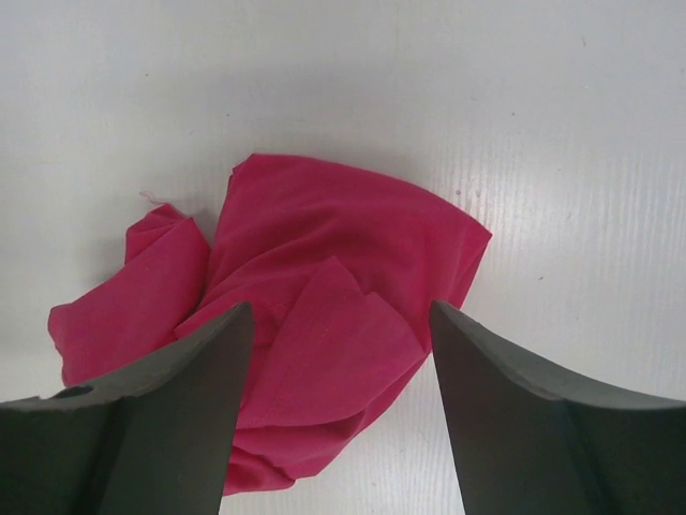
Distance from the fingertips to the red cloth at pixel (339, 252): seven centimetres.
